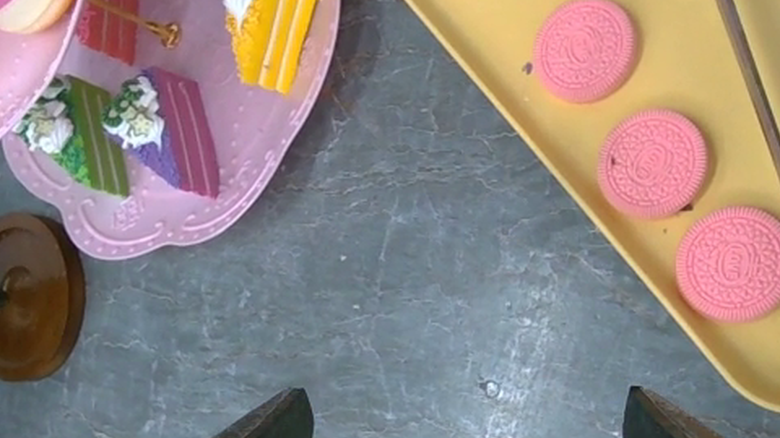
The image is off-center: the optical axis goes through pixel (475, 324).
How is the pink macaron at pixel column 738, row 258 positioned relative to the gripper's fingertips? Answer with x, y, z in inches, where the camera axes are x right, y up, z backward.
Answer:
(4.1, 1.7, -4.6)
